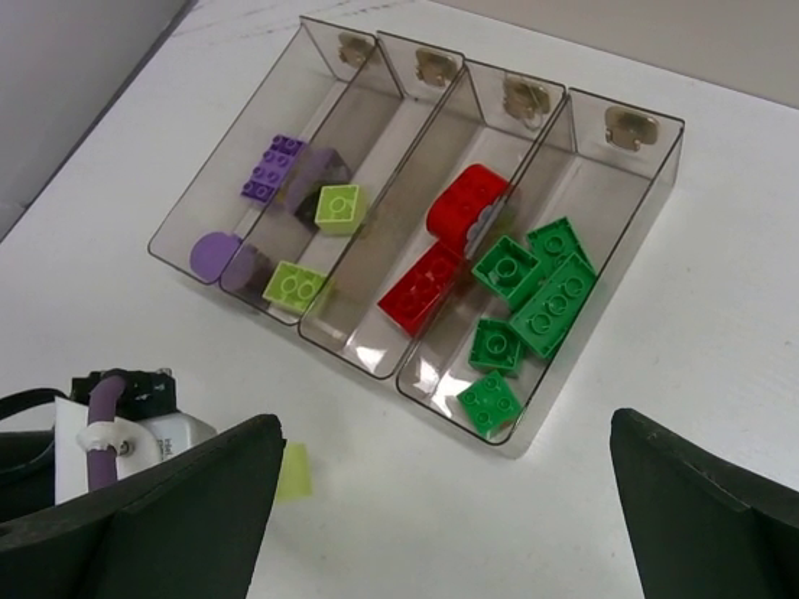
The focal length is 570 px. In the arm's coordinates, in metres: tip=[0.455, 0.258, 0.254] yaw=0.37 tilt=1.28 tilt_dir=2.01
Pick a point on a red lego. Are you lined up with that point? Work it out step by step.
Red lego: pixel (480, 186)
Spot straight below the gripper: (541, 520)
Offset right in the picture ≈ -0.022 m
Offset up in the picture ≈ 0.214 m
Picture right, in the arm's axes = (cos(yaw), sin(yaw)) = (cos(0.37), sin(0.37)) = (0.932, 0.362)
Picture up, in the arm's axes = (-sin(yaw), cos(yaw)) = (-0.362, 0.932)
Move = offset right · picture right + offset up · picture up = -0.022 · (0.932, 0.362) + 0.214 · (-0.362, 0.932) = (-0.098, 0.191) m
Target = tip + move = (0.455, 0.258) + (-0.098, 0.191) = (0.357, 0.449) m
Length of the move = √((-0.098)² + 0.191²) = 0.215 m
Lined up (within 0.02 m)? 0.215 ≥ 0.02, so no
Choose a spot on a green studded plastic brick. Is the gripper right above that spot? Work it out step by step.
Green studded plastic brick: pixel (541, 324)
Spot straight below the gripper: (541, 520)
Offset right in the picture ≈ 0.010 m
Offset up in the picture ≈ 0.114 m
Picture right, in the arm's axes = (cos(yaw), sin(yaw)) = (cos(0.37), sin(0.37)) = (0.932, 0.362)
Picture up, in the arm's axes = (-sin(yaw), cos(yaw)) = (-0.362, 0.932)
Move = offset right · picture right + offset up · picture up = 0.010 · (0.932, 0.362) + 0.114 · (-0.362, 0.932) = (-0.032, 0.110) m
Target = tip + move = (0.455, 0.258) + (-0.032, 0.110) = (0.423, 0.368) m
Length of the move = √((-0.032)² + 0.110²) = 0.115 m
Lined up (within 0.02 m)? 0.115 ≥ 0.02, so no
